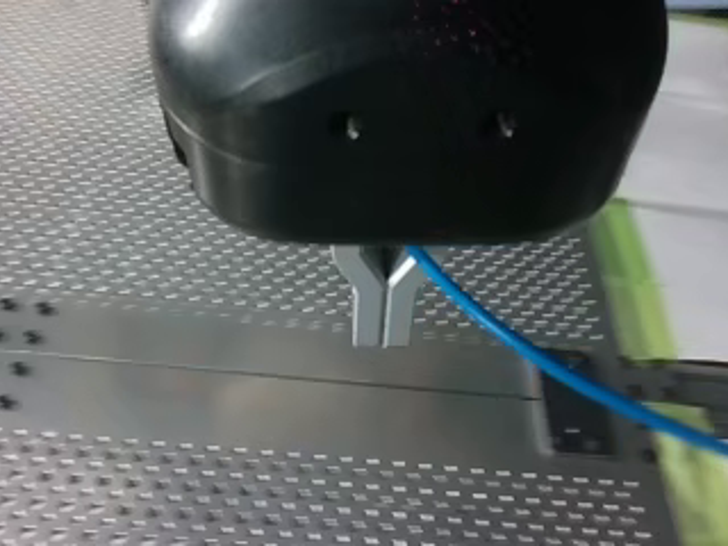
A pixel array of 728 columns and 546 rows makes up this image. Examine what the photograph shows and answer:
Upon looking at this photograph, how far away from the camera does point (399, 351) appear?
0.587 m

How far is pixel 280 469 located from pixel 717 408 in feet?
1.221

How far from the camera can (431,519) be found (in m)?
0.493

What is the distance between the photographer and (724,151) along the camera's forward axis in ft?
2.821

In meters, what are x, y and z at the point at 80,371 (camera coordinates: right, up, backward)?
(-0.222, -0.078, -0.531)

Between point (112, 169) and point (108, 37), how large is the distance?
0.806 feet

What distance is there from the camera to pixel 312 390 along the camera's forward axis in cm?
55.0

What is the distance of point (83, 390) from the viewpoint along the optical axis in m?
0.521

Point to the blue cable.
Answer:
[567,381]

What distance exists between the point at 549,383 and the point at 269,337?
0.238 m

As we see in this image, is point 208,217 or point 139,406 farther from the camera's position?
point 208,217

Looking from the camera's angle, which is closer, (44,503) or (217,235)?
(44,503)

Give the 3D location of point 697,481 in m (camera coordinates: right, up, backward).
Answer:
(0.257, -0.161, -0.544)

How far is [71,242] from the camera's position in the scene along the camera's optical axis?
618 millimetres

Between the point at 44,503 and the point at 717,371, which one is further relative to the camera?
the point at 717,371

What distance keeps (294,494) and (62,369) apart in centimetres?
20.8

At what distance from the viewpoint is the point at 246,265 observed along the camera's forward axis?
62.7cm

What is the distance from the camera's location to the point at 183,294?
595mm
